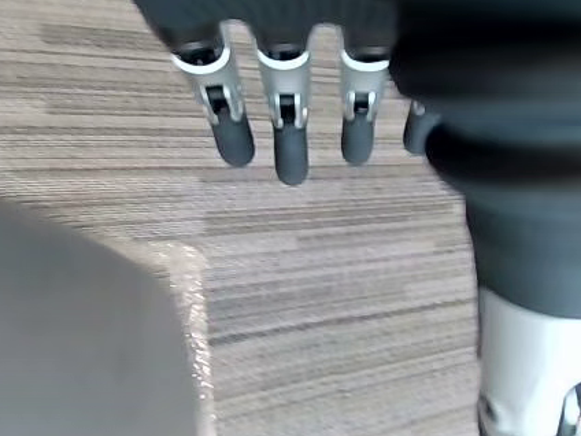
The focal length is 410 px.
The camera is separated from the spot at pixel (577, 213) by 63 mm.
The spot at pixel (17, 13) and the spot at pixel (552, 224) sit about 705 mm from each other.
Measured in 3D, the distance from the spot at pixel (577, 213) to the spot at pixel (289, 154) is 102 mm.
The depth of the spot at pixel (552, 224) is 67 mm.
